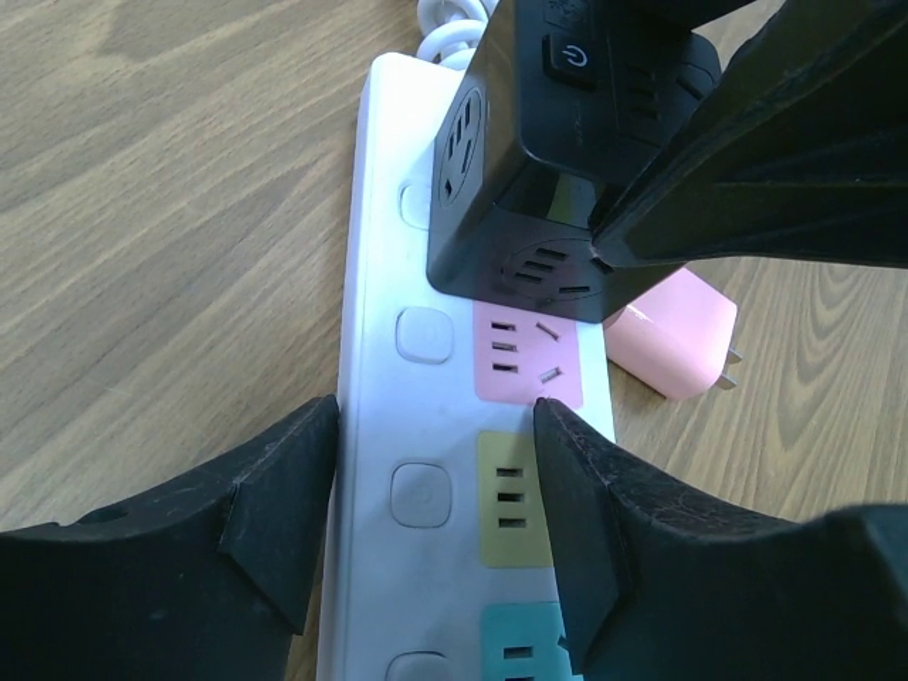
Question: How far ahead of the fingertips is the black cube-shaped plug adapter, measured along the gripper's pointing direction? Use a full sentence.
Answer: The forward offset of the black cube-shaped plug adapter from the gripper's fingertips along the tool axis is 1.3 inches.

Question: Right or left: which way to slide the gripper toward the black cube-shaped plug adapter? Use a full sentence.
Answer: With respect to the fingers, the black cube-shaped plug adapter is located on the right.

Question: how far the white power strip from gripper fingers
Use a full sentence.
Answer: Measured from the fingertips, the white power strip is 1.8 inches away.

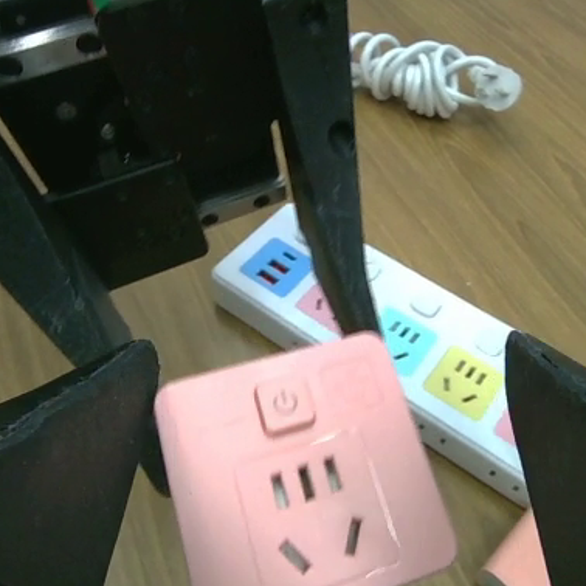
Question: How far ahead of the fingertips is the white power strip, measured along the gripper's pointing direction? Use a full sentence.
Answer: The forward offset of the white power strip from the gripper's fingertips along the tool axis is 4.1 inches.

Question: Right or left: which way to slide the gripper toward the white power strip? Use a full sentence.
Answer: With respect to the fingers, the white power strip is located on the right.

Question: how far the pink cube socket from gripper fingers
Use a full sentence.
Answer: Measured from the fingertips, the pink cube socket is 1.5 inches away.

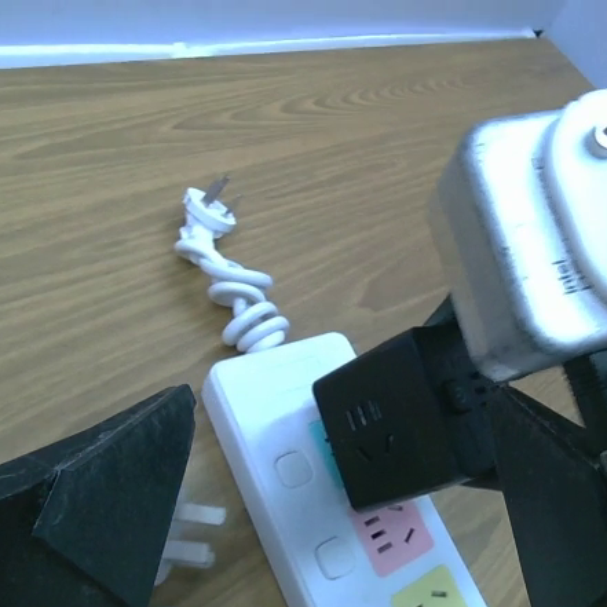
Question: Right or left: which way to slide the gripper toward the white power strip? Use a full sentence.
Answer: With respect to the fingers, the white power strip is located on the right.

